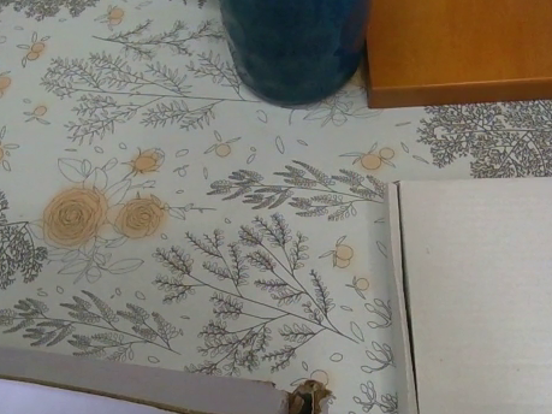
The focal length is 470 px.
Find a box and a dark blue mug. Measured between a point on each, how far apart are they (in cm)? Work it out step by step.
Box: at (521, 302), depth ≈ 20.8 cm
Dark blue mug: at (296, 31), depth ≈ 23.5 cm
Gap across the image ≈ 16.7 cm
Depth gap = 23.5 - 20.8 = 2.7 cm
Total distance = √(gap across the image² + depth gap²) = √(16.7² + 2.7²) = 16.9 cm
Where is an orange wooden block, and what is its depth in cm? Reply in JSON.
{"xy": [449, 41], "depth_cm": 28.2}
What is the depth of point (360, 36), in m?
0.268
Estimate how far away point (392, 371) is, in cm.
23.3
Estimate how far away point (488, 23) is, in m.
0.284
